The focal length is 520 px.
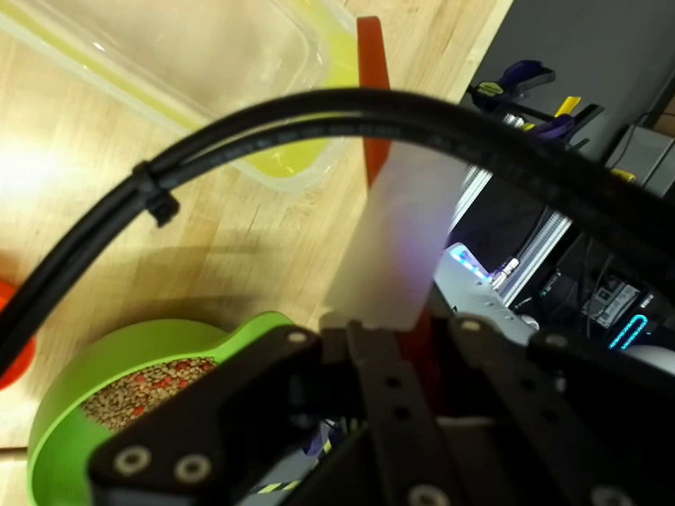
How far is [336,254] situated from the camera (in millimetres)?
485

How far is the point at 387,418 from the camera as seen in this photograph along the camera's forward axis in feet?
0.29

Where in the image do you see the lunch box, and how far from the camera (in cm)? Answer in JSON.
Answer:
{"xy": [290, 161], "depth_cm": 37.3}

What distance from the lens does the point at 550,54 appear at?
204.4 cm

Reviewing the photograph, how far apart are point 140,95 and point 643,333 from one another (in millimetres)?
1164

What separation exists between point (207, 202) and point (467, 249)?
1.869ft

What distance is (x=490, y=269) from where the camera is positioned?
92.3 cm

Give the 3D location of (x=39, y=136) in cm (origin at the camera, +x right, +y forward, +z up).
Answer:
(-18.9, 31.4, 7.4)

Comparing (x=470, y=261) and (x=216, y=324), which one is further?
(x=470, y=261)

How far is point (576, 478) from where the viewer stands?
7.6cm

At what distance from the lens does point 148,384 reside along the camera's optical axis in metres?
0.44

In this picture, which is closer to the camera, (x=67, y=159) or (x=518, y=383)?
(x=518, y=383)

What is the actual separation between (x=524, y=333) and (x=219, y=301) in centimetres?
45.8

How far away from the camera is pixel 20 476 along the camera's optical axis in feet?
1.43

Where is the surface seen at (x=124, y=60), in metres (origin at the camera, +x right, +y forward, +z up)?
(-0.134, 0.315, 0.121)

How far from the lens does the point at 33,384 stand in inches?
15.51

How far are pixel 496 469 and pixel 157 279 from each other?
36.0 cm
